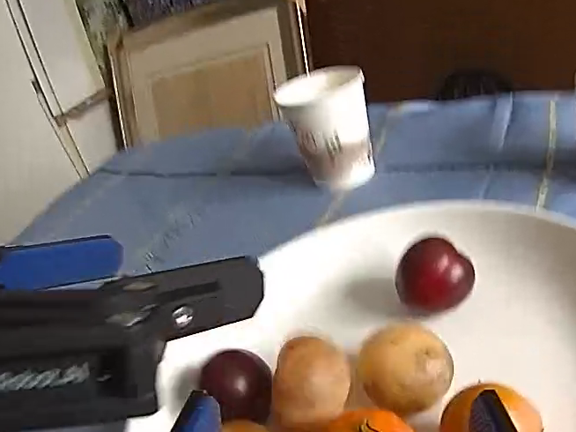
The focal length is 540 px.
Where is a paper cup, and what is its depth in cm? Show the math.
Position in the image: (326, 110)
Edge pixels: (294, 132), (367, 123)
Size in the image = sqrt((367 - 294)^2 + (132 - 123)^2) = 74 px
Actual size ≈ 5.8 cm
Depth = focal length * actual size / size in the image = 540 * 5.8 / 74 = 42.3 cm
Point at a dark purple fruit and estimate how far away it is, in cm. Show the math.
Position in the image: (433, 270)
Edge pixels: (407, 306), (457, 250)
Size in the image = sqrt((457 - 407)^2 + (306 - 250)^2) = 75 px
Actual size ≈ 3.8 cm
Depth = focal length * actual size / size in the image = 540 * 3.8 / 75 = 27.4 cm
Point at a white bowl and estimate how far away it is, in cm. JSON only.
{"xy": [565, 317], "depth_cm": 25.5}
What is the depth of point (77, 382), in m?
0.104
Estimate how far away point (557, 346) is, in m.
0.247
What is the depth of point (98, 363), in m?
0.108
